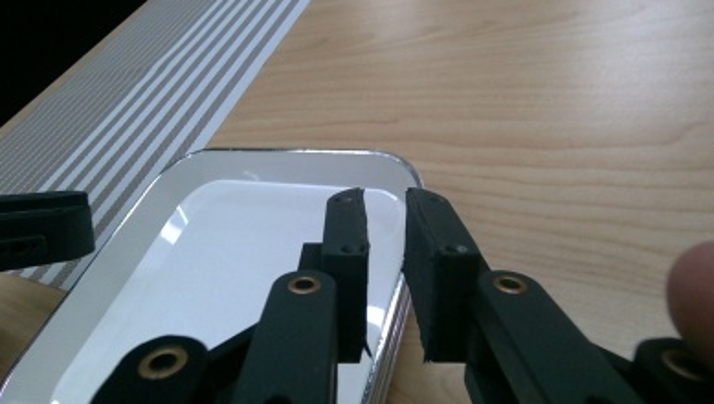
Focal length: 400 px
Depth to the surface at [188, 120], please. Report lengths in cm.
Around 31 centimetres
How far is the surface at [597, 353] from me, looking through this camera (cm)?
Around 5 centimetres
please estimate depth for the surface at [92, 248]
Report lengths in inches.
Around 7 inches
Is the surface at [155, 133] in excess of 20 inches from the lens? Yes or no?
No
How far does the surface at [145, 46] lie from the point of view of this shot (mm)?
Around 444 millimetres
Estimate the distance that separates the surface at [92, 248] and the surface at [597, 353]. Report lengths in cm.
Around 21 centimetres
